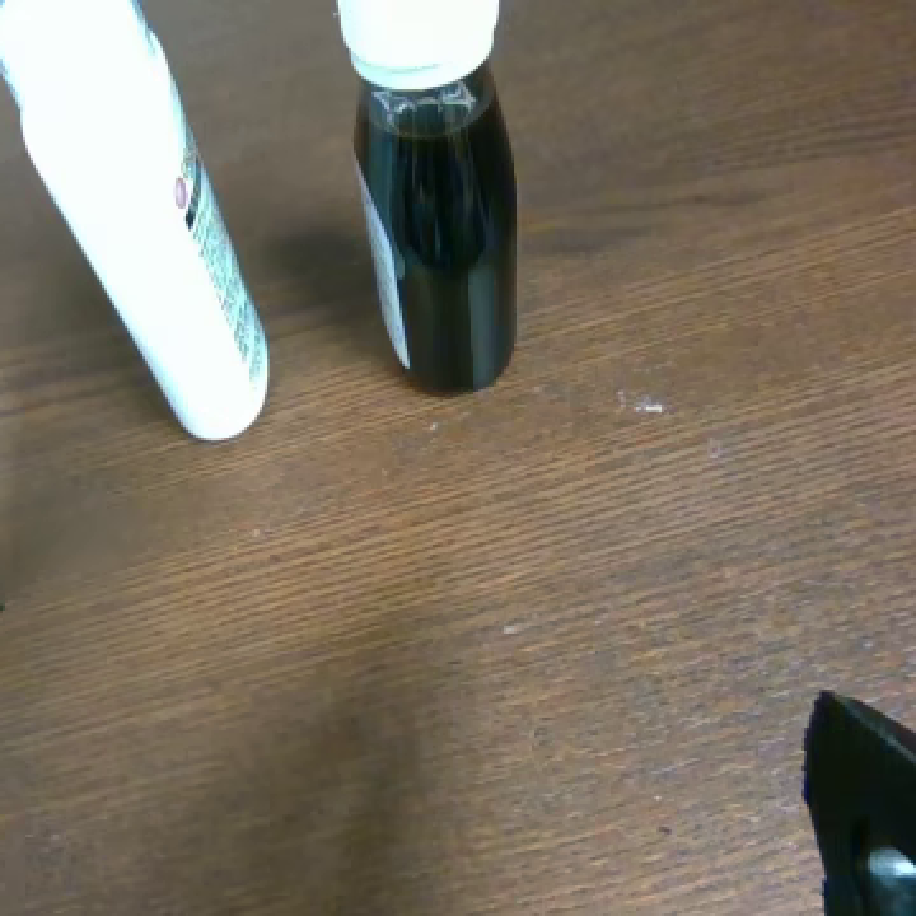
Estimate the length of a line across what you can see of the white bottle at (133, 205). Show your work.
Real size ≈ 3.2 cm
Edges: (73, 230), (207, 176)
Apparent size = sqrt((207 - 73)^2 + (230 - 176)^2) = 144 px
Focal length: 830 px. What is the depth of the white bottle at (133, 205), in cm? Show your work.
Depth = focal length * real size / apparent size = 830 * 3.2 / 144 = 18.4 cm
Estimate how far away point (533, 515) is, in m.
0.209
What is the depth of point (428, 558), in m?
0.207
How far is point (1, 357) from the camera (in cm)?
27.1
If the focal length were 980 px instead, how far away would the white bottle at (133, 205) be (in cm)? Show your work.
Depth = focal length * real size / apparent size = 980 * 3.2 / 144 = 21.8 cm
